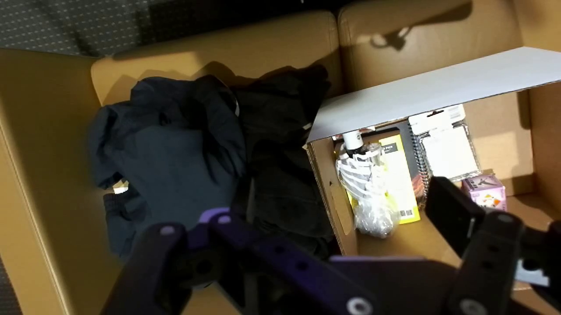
Between the spot at pixel x=256, y=282 and the spot at pixel x=11, y=221, the object deeper in the scene is the spot at pixel x=11, y=221.
Between the spot at pixel x=502, y=26 and the spot at pixel x=83, y=101, the object deeper in the scene is the spot at pixel x=83, y=101.
The z-distance from the camera to the spot at pixel x=346, y=152 is 25.1 inches.
